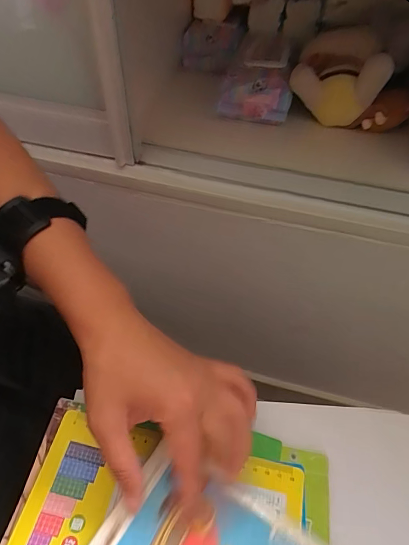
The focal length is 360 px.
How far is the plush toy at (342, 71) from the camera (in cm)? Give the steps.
Edges: (378, 38), (307, 109)
Real size ≈ 14.2 cm
Apparent size = √((378 − 307)² + (109 − 38)²) = 100 px
Distance = focal length × real size / apparent size = 360 × 14.2 / 100 = 51.1 cm
